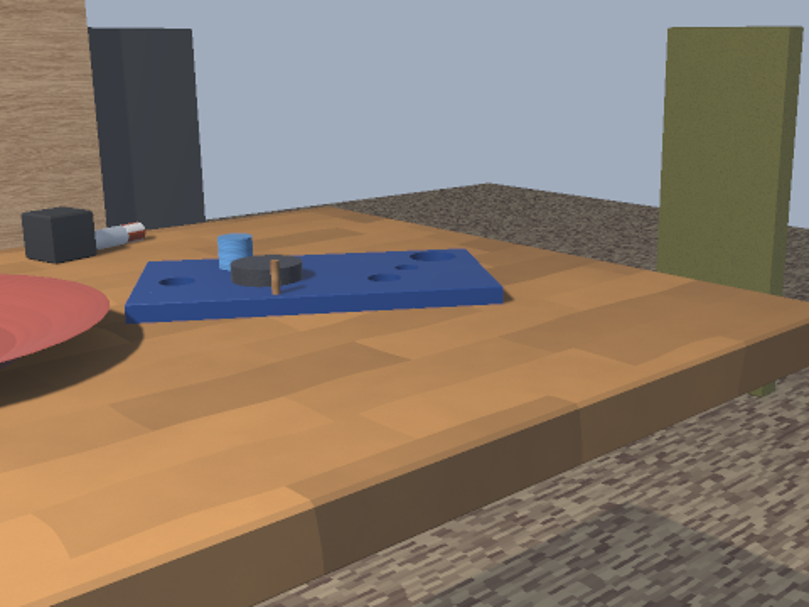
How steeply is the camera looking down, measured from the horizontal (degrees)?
around 15°
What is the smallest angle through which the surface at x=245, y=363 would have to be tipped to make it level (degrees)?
around 0°
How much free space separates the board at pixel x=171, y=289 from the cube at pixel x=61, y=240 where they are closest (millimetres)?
around 85 mm
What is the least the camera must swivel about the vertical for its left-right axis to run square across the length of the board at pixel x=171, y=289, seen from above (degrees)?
around 83°
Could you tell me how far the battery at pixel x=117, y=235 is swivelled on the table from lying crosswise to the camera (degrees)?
around 58°
